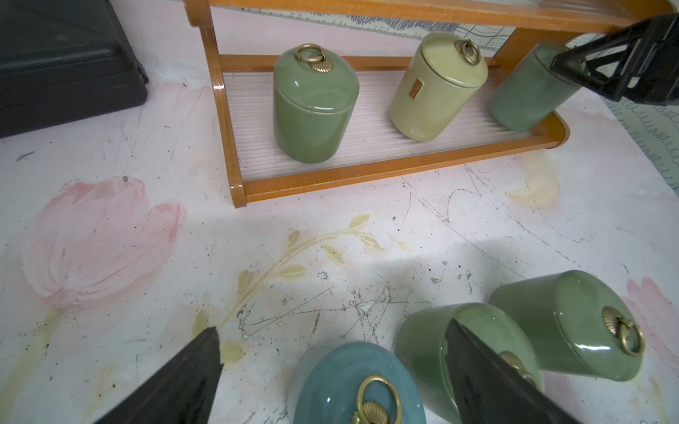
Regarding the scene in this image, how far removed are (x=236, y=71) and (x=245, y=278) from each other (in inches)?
9.15

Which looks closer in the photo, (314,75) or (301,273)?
(314,75)

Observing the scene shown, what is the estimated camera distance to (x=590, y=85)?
0.254m

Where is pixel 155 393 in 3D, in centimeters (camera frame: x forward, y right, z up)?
(6.3, -4.8, -4.7)

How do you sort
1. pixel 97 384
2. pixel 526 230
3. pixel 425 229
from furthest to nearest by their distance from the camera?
pixel 526 230, pixel 425 229, pixel 97 384

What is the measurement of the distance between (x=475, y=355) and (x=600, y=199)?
48.2 cm

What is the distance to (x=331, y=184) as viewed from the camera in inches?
9.78

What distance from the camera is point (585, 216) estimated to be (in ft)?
1.154

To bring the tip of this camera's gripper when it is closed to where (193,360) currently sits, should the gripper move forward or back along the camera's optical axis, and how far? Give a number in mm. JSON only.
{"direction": "back", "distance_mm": 18}

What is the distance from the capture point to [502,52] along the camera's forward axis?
42.3cm

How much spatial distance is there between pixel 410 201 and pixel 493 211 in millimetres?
120

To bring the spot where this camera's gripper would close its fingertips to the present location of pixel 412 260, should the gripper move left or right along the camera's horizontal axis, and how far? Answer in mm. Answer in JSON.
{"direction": "right", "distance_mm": 85}

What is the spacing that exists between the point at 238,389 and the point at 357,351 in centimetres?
10.9

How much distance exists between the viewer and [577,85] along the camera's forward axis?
29.9cm

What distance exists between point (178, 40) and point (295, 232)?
11.34 inches

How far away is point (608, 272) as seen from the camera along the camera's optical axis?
0.316 metres

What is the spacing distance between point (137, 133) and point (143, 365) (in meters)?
0.204

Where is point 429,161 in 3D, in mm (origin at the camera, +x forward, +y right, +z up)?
(292, 117, 52)

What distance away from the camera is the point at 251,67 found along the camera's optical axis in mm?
293

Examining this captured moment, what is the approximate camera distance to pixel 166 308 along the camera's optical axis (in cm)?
19.1

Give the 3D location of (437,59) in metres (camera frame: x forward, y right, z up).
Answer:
(0.240, 0.103, 0.138)

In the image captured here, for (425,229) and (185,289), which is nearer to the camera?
(185,289)

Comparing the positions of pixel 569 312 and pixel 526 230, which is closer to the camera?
pixel 569 312

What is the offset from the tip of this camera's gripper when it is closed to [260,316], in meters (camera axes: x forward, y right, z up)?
(0.109, -0.064, -0.038)

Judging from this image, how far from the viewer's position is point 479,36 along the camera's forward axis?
1.641 ft

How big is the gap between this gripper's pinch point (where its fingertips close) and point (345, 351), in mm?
51

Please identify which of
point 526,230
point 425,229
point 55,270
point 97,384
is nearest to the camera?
point 97,384
